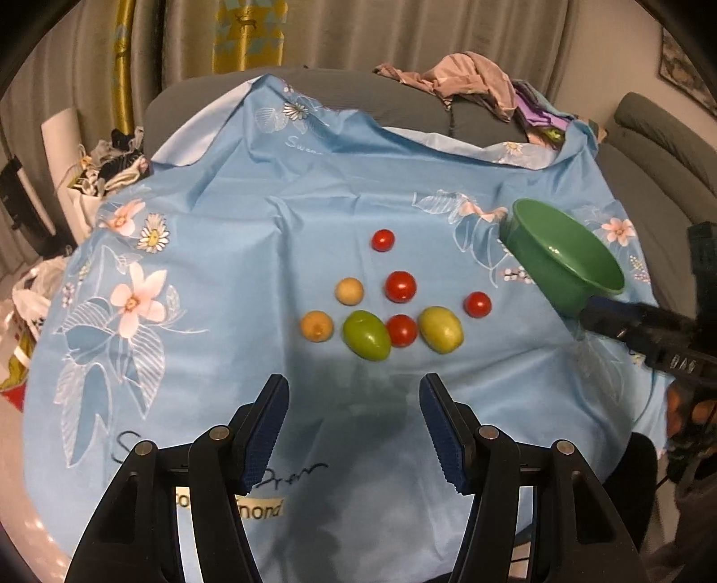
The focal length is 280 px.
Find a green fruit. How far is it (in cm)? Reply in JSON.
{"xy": [365, 334], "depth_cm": 20.8}
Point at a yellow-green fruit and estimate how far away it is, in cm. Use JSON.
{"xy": [440, 328], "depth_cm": 22.0}
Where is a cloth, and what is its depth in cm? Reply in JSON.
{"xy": [224, 251], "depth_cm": 27.2}
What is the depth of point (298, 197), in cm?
32.5
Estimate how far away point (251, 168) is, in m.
0.423
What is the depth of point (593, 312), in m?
0.145
